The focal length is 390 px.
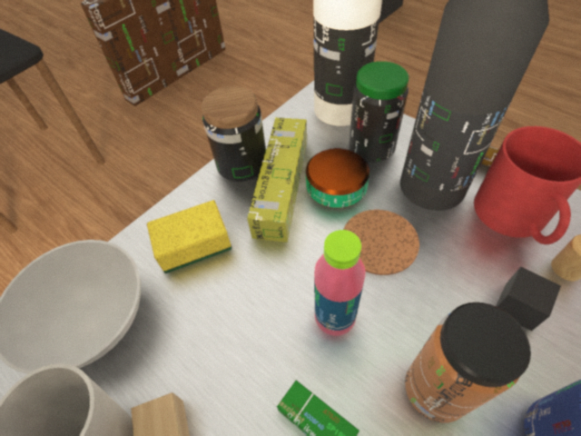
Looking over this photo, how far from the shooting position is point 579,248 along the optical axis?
41.2cm

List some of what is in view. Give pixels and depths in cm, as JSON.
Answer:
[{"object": "box", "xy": [313, 413], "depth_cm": 35.3}, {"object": "bowl", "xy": [68, 306], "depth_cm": 44.9}, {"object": "sponge", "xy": [188, 236], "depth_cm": 45.7}]

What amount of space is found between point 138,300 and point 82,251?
110 millimetres

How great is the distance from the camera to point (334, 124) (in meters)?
0.617

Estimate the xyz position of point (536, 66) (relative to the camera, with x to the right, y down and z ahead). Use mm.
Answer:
(1089, -670, 1723)

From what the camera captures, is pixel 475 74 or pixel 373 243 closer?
pixel 475 74

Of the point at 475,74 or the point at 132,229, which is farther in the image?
the point at 132,229

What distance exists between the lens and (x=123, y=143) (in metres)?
1.562

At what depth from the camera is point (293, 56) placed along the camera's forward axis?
1871 millimetres

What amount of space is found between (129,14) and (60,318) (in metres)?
1.410

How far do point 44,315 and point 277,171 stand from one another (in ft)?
1.040

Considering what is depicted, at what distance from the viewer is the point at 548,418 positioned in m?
0.315

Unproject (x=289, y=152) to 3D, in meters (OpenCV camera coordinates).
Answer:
(-0.002, -0.089, 0.524)

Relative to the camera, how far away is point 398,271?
45.4cm

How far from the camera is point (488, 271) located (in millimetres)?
453

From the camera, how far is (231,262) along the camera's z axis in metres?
0.477

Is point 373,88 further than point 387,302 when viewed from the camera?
Yes

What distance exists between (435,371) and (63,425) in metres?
0.324
